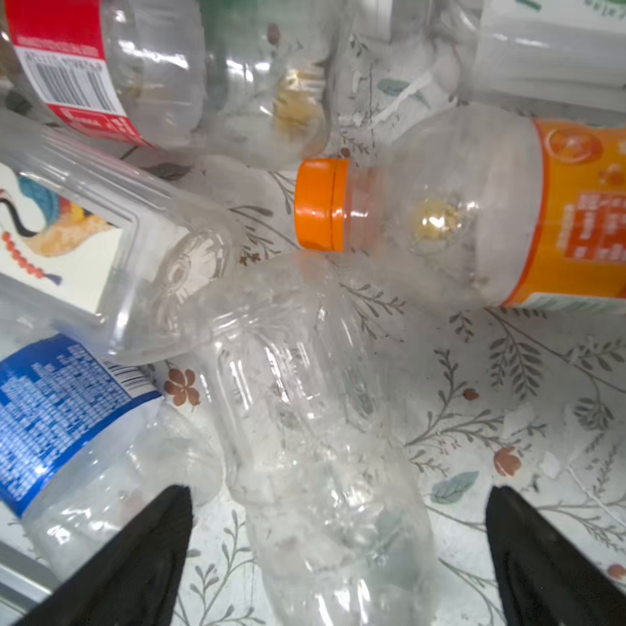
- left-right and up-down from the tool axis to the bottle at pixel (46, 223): Left by 3 inches / up by 2 inches.
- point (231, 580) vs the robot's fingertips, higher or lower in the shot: Lower.
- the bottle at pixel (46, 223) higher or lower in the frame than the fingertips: Higher.
